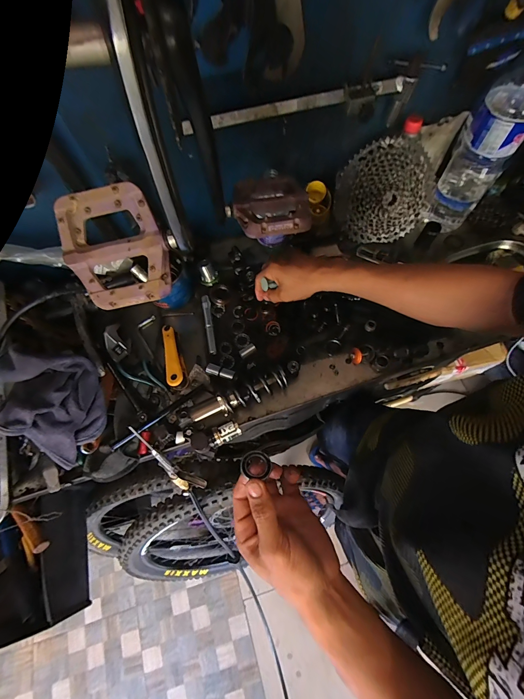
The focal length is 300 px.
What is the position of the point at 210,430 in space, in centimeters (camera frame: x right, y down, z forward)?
(-8.3, 13.2, 48.8)

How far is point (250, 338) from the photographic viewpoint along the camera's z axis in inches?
23.86

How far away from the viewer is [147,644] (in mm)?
1095

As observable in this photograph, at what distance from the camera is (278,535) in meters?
0.271

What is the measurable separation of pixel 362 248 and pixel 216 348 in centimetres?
39.2

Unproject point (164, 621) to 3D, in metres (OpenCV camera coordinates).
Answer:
(-0.368, 1.024, 1.127)

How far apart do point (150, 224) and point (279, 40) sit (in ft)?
1.182

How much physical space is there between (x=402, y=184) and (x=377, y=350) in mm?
331

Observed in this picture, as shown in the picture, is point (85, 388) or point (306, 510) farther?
point (85, 388)

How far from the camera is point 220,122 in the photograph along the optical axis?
0.464m

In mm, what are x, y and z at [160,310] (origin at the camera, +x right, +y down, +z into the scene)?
(-214, -81, 630)

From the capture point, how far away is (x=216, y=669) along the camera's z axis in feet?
3.451

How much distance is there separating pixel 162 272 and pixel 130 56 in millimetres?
157

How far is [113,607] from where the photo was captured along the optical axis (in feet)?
3.788

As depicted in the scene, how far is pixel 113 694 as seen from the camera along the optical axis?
1043 mm

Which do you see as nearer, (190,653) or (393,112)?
(393,112)

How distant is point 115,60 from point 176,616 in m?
1.533

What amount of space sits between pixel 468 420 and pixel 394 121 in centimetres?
56.4

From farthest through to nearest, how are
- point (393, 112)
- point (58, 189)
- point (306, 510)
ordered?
1. point (393, 112)
2. point (58, 189)
3. point (306, 510)

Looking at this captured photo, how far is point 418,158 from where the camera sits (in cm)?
58.1

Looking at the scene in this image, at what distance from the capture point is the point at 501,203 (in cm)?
67.8

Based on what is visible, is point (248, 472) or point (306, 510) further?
point (306, 510)

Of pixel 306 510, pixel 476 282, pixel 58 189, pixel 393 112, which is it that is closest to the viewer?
pixel 306 510
